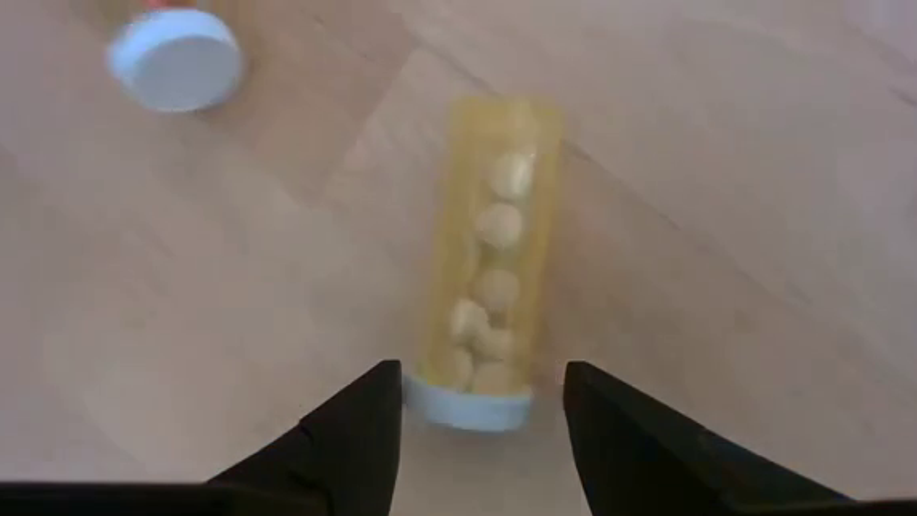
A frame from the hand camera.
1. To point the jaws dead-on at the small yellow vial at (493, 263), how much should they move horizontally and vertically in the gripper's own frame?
0.4 cm to the right / 2.1 cm up
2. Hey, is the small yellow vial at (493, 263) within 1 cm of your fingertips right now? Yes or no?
no
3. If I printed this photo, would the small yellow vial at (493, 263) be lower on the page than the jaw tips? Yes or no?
no
